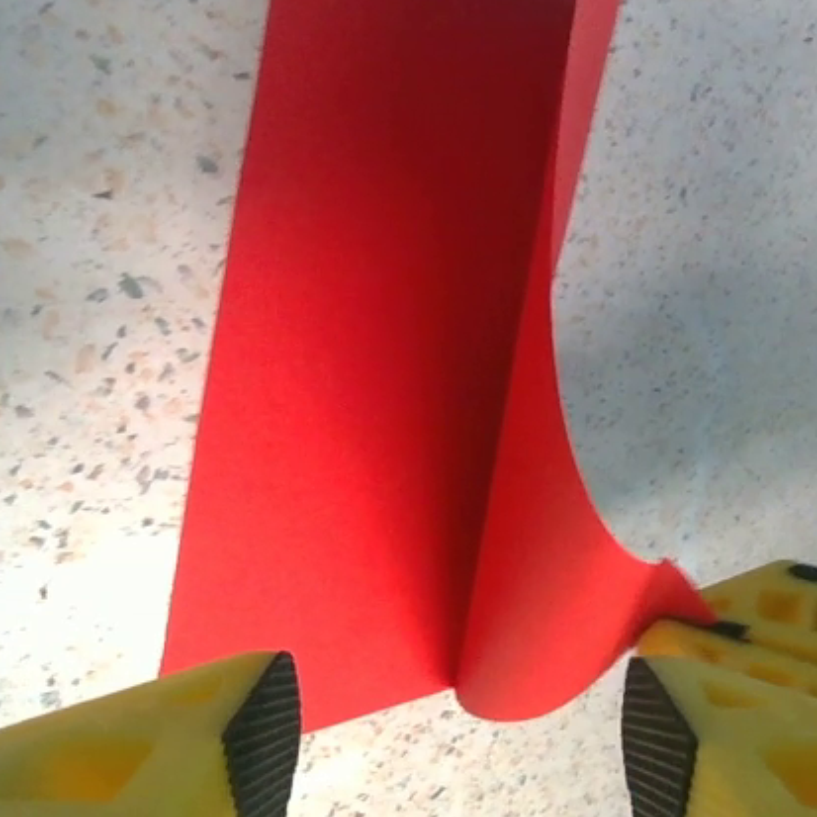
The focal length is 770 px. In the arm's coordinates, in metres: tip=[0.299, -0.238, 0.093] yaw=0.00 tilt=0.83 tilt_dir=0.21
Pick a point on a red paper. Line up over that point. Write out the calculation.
Red paper: at (390, 493)
Where the gripper would land: (147, 492)
Error right in the picture ≈ 0.060 m
Error up in the picture ≈ -0.019 m
Picture right, in the arm's axes = (cos(yaw), sin(yaw)) = (cos(0.00), sin(0.00)) = (1.000, 0.000)
Picture up, in the arm's axes = (-sin(yaw), cos(yaw)) = (0.000, 1.000)
Move = error right × picture right + error up × picture up = 0.060 × (1.000, 0.000) + (-0.019) × (0.000, 1.000) = (0.060, -0.019) m
New position = tip + move = (0.299, -0.238) + (0.060, -0.019) = (0.359, -0.257) m
Distance to move = √(0.060² + (-0.019)²) = 0.063 m
Lined up before the move (within 0.02 m)? 0.063 ≥ 0.02, so no
